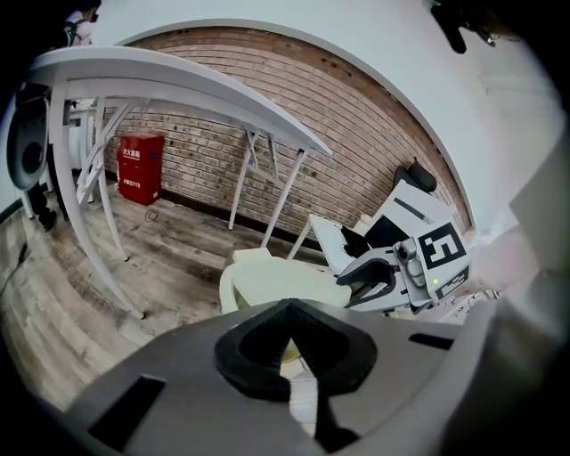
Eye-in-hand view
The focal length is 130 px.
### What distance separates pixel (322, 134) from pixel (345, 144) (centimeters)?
As the crow flies, pixel (322, 134) to pixel (345, 144) is 17 cm.

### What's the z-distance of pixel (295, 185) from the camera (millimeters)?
The camera sees pixel (295, 185) at a depth of 951 mm.

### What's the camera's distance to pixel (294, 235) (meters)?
Relative to the camera, pixel (294, 235) sits at a depth of 1.17 m.

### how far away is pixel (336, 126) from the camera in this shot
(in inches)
Relative to the camera, pixel (336, 126) sits at a depth of 29 in.

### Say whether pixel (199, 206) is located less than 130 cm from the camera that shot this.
yep

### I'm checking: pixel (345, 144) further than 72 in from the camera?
nope

